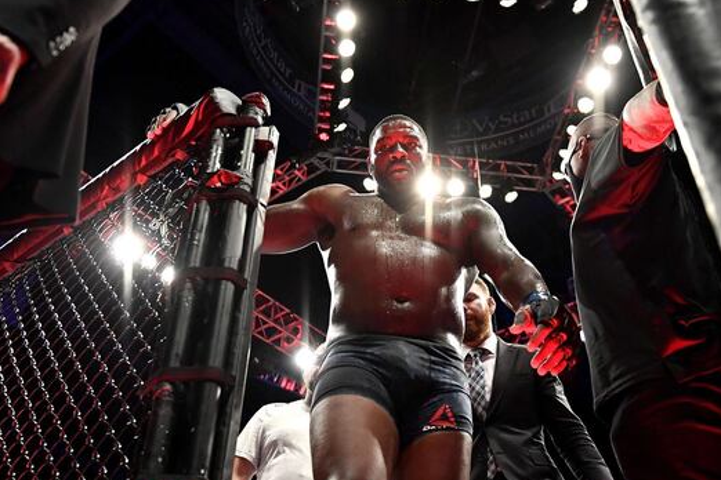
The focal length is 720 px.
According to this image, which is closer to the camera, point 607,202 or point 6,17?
point 6,17

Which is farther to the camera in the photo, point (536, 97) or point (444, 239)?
point (536, 97)

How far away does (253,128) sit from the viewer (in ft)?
5.67

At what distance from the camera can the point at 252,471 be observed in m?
3.72

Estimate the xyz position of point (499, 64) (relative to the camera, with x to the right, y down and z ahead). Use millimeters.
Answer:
(2341, -2972, 12190)

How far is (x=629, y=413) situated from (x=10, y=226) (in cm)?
161

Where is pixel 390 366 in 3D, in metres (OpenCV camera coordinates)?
(0.10, 0.41, 2.35)

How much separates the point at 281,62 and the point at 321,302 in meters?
4.81

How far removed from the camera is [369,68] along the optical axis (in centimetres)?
1297

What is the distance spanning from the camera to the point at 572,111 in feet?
29.4

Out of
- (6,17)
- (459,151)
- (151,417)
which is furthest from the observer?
(459,151)

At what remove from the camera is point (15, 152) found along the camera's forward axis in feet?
3.64

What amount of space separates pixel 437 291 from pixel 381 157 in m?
0.74

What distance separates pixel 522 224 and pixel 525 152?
3029 millimetres

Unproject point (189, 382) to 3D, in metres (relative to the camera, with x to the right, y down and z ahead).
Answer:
(-0.32, 0.27, 1.34)

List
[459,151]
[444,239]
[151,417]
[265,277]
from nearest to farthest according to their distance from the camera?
[151,417] < [444,239] < [459,151] < [265,277]

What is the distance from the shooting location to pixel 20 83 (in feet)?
3.63

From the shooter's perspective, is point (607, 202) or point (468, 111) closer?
point (607, 202)

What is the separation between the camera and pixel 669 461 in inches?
72.8

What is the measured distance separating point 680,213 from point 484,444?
6.40 ft

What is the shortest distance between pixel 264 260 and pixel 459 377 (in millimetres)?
11520

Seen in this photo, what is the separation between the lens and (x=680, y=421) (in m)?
1.87

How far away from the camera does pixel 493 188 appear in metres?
10.0
